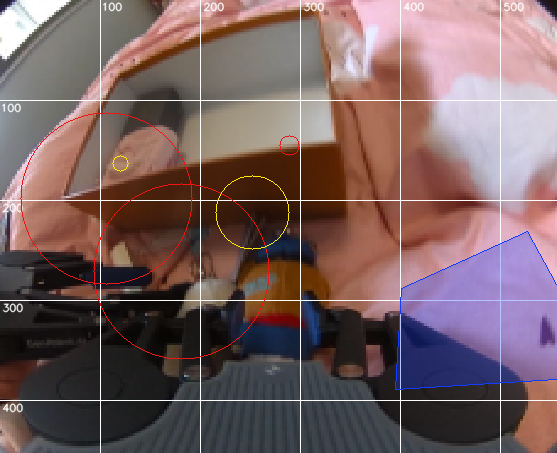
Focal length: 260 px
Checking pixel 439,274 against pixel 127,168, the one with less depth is pixel 439,274.
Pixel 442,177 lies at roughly 6.3 inches from the camera.
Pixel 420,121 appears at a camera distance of 6.8 inches.
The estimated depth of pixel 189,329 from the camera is 3.1 inches.
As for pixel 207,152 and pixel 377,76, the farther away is pixel 207,152.
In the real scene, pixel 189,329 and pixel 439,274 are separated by 5.8 inches, point to point.
